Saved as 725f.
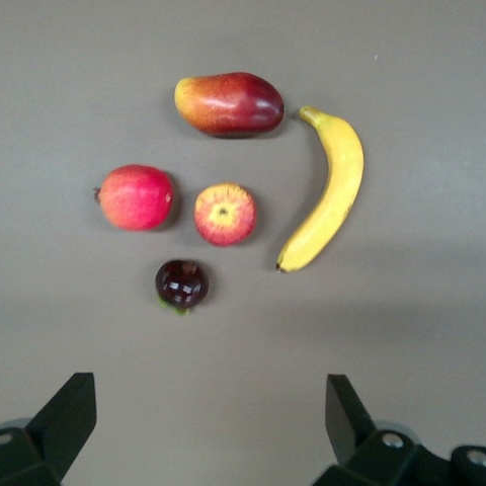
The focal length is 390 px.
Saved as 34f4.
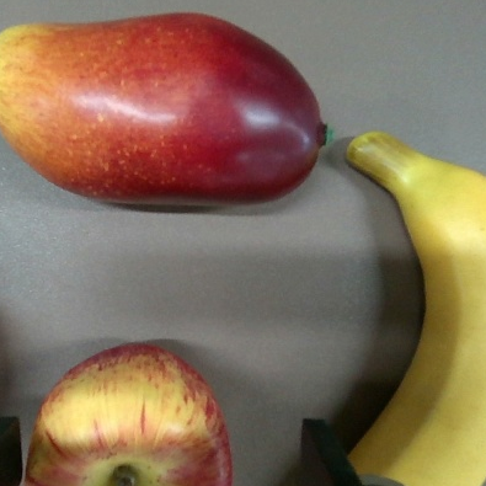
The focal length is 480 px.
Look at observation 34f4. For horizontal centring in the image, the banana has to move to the left.
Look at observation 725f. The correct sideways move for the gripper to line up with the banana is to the right.
